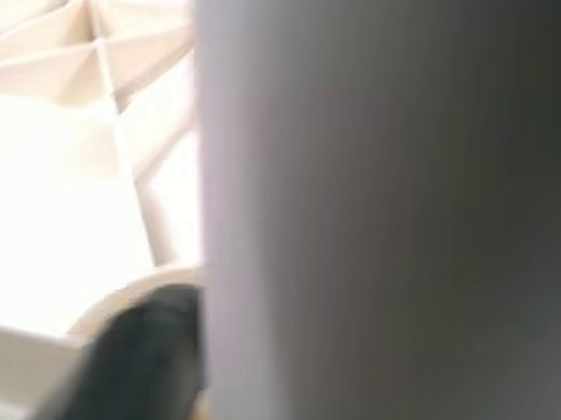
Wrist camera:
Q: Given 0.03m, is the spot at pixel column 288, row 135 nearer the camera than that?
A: nope
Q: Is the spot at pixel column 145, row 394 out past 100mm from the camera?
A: nope
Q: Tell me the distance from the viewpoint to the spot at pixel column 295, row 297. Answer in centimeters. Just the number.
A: 6.4
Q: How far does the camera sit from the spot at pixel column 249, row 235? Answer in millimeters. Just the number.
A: 66
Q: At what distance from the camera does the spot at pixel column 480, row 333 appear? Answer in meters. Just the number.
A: 0.058
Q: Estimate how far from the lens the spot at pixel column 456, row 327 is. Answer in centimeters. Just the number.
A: 5.9
